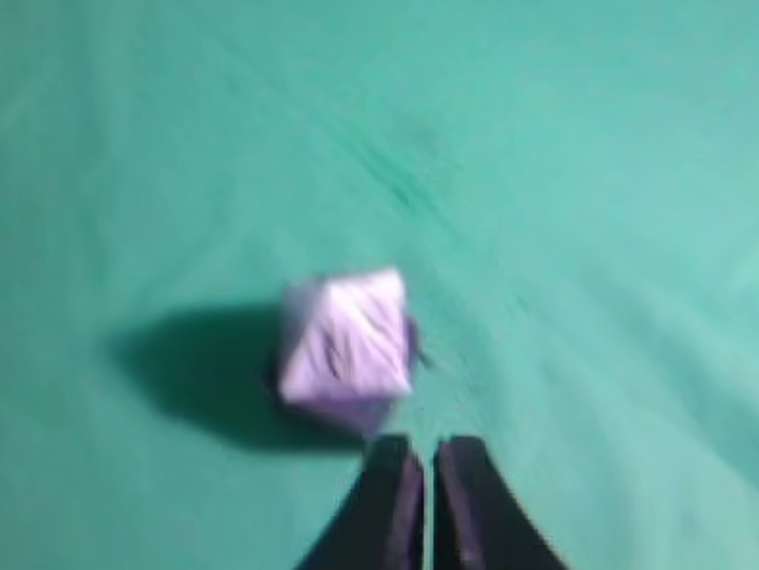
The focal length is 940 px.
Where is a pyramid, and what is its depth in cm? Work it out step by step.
Pixel: (349, 343)
Edge pixels: (281, 342), (413, 358)
Size in pixels = sqrt((413 - 281)^2 + (358 - 342)^2) = 133 px
Physical size ≈ 6.3 cm
Distance from the camera = focal length * physical size / size in pixels = 940 * 6.3 / 133 = 44.5 cm
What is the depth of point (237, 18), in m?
0.63
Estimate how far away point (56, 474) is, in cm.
50.0
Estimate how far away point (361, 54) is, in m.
0.62
